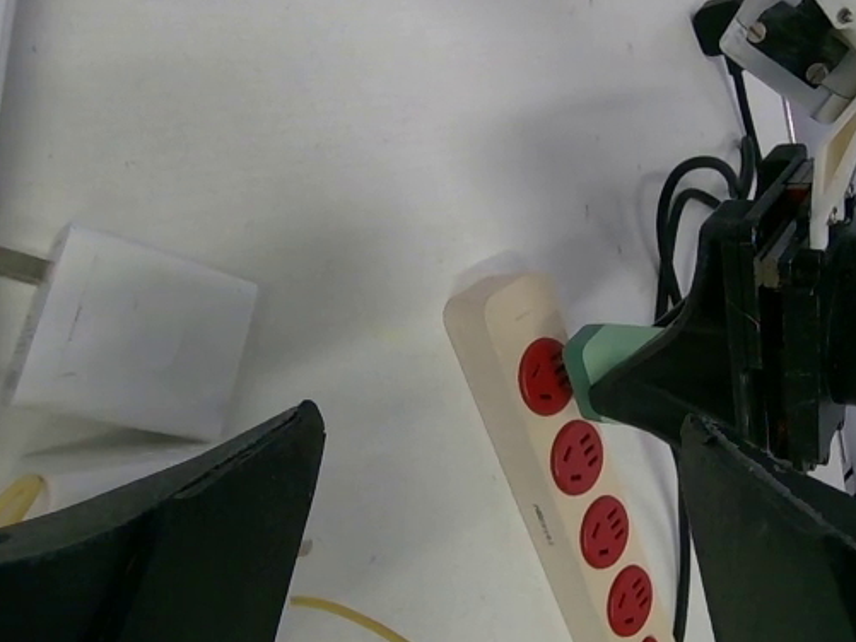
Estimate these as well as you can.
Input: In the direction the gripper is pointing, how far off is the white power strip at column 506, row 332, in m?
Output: Looks like 0.115m.
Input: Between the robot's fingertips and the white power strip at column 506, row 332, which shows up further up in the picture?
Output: In the picture, the white power strip at column 506, row 332 appears further up.
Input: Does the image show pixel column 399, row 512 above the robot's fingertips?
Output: No.
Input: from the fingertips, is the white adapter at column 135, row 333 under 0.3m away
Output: yes
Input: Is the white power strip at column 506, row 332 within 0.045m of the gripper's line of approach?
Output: no
